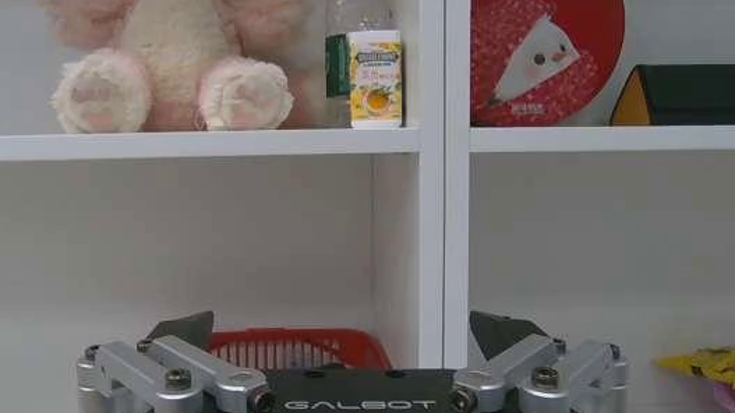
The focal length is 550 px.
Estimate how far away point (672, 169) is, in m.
0.658
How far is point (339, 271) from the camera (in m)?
0.653
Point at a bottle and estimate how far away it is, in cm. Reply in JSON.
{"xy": [357, 3], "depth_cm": 48.5}
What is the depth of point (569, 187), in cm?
65.5
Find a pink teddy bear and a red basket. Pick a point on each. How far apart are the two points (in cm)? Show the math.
Pink teddy bear: at (180, 31), depth ≈ 49.4 cm
Red basket: at (264, 348), depth ≈ 64.3 cm
Difference across the image ≈ 33.2 cm
Depth difference = 64.3 - 49.4 = 14.9 cm
Distance = √(difference across the image² + depth difference²) = √(33.2² + 14.9²) = 36.4 cm
